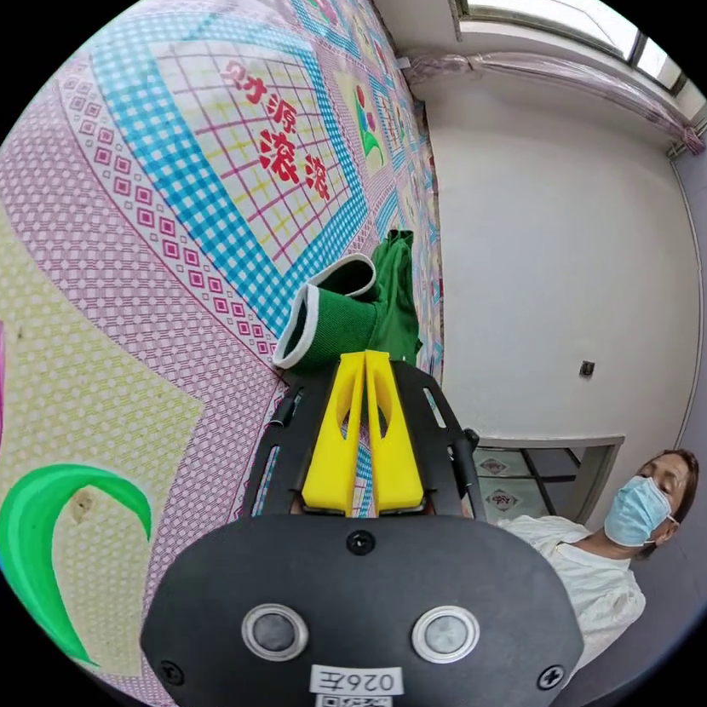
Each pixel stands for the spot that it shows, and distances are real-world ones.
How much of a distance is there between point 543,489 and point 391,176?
3743 millimetres

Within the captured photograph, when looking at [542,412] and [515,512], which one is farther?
[515,512]

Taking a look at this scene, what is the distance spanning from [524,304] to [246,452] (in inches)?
63.90

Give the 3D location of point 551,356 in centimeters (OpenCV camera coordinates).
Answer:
(126.8, 1.1, 122.2)

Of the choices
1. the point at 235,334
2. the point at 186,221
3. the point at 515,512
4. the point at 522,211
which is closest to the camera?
the point at 186,221

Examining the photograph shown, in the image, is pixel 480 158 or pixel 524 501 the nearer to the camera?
pixel 480 158

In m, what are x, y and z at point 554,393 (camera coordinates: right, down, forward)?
(1.346, 0.264, 1.247)

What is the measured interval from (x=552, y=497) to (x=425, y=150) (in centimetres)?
394.4

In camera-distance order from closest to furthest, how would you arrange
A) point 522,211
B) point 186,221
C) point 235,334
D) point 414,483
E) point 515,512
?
point 414,483 < point 186,221 < point 235,334 < point 522,211 < point 515,512

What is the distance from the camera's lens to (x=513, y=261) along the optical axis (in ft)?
3.994

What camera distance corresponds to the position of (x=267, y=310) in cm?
14.7

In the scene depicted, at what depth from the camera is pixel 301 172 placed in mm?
171

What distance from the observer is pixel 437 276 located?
1.390 m

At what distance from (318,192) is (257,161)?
8.2 cm

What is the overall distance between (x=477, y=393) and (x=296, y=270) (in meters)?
1.594

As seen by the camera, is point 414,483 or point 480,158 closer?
point 414,483

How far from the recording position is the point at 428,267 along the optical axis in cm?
105.4

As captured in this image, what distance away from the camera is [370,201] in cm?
33.5

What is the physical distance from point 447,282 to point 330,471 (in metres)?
1.563

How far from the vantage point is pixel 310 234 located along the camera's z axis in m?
0.188

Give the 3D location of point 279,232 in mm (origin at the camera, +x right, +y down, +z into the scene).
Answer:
(-53, -85, 154)

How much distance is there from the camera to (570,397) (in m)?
1.201

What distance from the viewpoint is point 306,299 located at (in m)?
0.172
